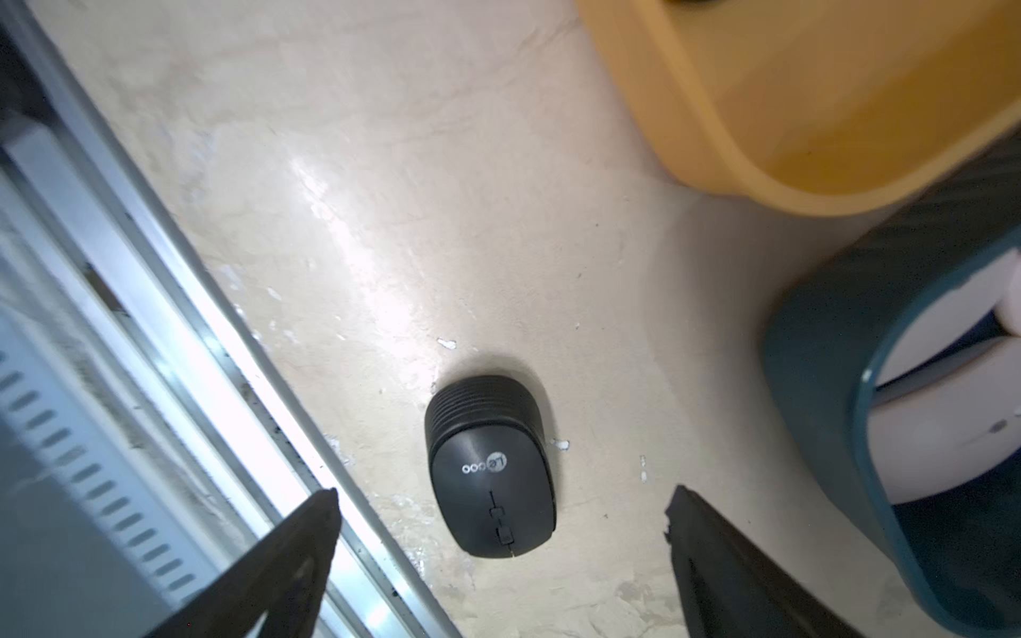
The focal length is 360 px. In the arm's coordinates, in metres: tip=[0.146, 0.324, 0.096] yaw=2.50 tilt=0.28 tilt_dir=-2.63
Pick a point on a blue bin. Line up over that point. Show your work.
Blue bin: pixel (923, 260)
Where the gripper would land: (487, 393)
Gap right in the picture ≈ 0.149 m
Gap up in the picture ≈ 0.063 m
Picture right, in the arm's axes = (cos(yaw), sin(yaw)) = (cos(2.50), sin(2.50)) = (-0.801, 0.598)
Picture up, in the arm's axes = (-sin(yaw), cos(yaw)) = (-0.598, -0.801)
Move = gap right · picture right + gap up · picture up = 0.149 · (-0.801, 0.598) + 0.063 · (-0.598, -0.801) = (-0.157, 0.039) m
New position = tip + move = (0.146, 0.324) + (-0.157, 0.039) = (-0.011, 0.363) m
Distance to move = √((-0.157)² + 0.039²) = 0.162 m
Lined up before moving (within 0.02 m)? 0.162 ≥ 0.02, so no
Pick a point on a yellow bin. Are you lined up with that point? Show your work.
Yellow bin: pixel (813, 107)
Where the gripper would land: (487, 393)
Gap right in the picture ≈ 0.148 m
Gap up in the picture ≈ 0.123 m
Picture right, in the arm's axes = (cos(yaw), sin(yaw)) = (cos(2.50), sin(2.50)) = (-0.801, 0.598)
Picture up, in the arm's axes = (-sin(yaw), cos(yaw)) = (-0.598, -0.801)
Move = gap right · picture right + gap up · picture up = 0.148 · (-0.801, 0.598) + 0.123 · (-0.598, -0.801) = (-0.192, -0.010) m
New position = tip + move = (0.146, 0.324) + (-0.192, -0.010) = (-0.046, 0.314) m
Distance to move = √((-0.192)² + (-0.010)²) = 0.192 m
Lined up (within 0.02 m)? 0.192 ≥ 0.02, so no
